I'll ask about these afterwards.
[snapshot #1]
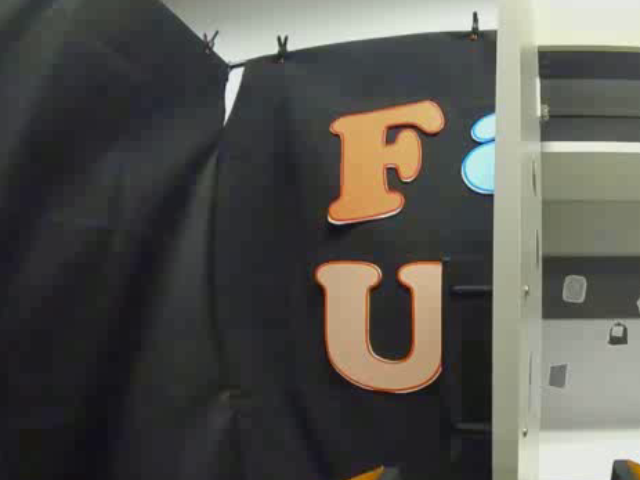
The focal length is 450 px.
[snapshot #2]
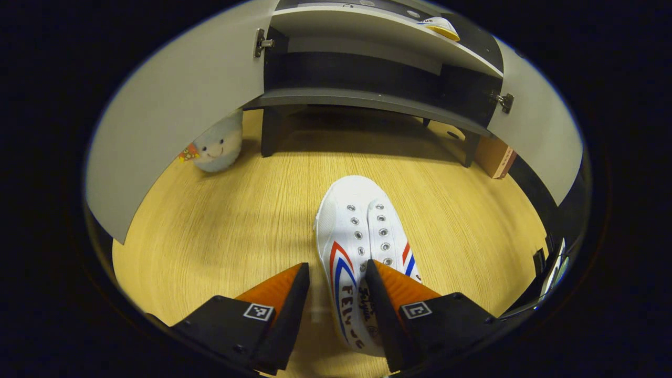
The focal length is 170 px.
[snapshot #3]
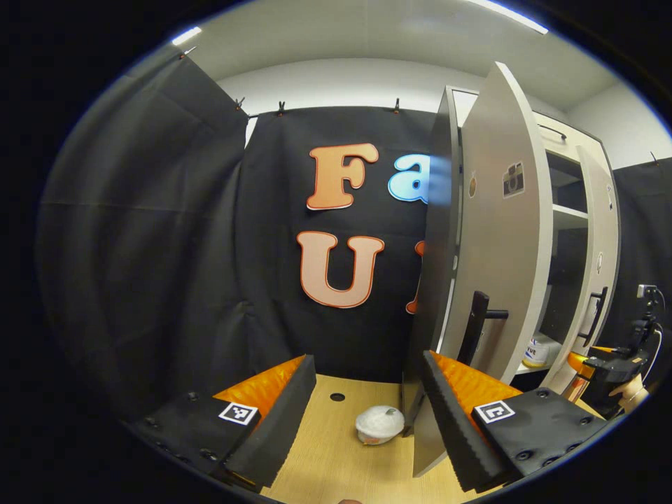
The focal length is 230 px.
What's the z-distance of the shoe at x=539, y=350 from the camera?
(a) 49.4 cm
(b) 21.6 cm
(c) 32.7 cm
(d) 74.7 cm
c
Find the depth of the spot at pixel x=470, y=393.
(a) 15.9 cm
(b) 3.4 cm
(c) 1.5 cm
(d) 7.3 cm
d
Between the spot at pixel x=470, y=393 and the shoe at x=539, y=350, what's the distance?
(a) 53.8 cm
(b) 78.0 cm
a
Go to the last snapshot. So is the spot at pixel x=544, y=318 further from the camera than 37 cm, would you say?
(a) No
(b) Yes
b
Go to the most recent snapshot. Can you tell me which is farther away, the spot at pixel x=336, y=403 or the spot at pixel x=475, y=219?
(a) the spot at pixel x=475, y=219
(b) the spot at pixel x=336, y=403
b
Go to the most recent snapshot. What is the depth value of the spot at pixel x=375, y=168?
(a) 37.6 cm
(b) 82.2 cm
b
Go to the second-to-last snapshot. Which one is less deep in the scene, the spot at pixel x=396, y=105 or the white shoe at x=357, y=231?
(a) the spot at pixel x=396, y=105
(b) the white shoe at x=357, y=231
b
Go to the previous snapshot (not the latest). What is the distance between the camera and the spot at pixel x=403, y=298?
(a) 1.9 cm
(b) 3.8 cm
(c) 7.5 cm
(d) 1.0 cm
c
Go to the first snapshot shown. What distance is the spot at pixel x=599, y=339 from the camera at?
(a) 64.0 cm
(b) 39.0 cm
a
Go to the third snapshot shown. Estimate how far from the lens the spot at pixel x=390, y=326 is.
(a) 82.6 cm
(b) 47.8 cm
a
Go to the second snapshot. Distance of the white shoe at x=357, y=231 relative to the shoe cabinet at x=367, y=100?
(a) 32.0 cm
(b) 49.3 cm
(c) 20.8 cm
c
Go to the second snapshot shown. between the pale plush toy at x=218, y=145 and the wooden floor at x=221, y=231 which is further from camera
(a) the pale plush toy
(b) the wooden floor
a
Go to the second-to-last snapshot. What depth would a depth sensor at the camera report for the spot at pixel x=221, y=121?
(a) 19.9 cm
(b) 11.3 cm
a
